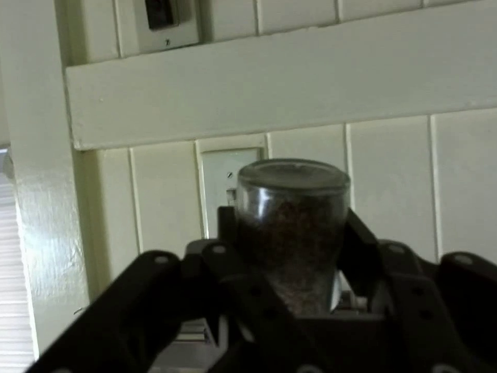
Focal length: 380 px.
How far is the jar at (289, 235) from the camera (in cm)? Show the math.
True size ≈ 3.7 cm
Edge pixels: (238, 230), (341, 241)
Apparent size = √((341 - 238)² + (241 - 230)²) = 104 px
Distance = focal length · true size / apparent size = 380 · 3.7 / 104 = 13.5 cm
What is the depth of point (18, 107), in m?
0.490
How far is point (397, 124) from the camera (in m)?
0.394
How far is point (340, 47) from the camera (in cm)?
38.4
